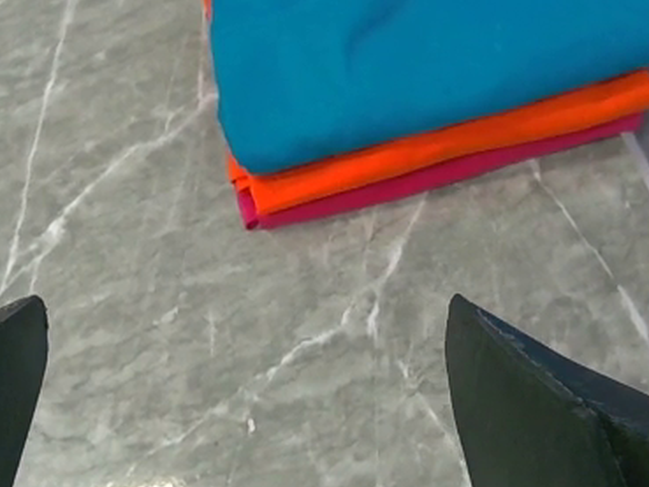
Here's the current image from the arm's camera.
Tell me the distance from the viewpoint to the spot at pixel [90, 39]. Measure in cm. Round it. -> 51 cm
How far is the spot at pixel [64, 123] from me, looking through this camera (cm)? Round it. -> 48 cm
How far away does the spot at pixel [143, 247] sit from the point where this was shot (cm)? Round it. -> 44 cm
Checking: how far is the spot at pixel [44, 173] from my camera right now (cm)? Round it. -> 46 cm
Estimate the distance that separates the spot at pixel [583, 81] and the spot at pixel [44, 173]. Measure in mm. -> 344 mm
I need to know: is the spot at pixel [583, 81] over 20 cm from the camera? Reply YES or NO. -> YES
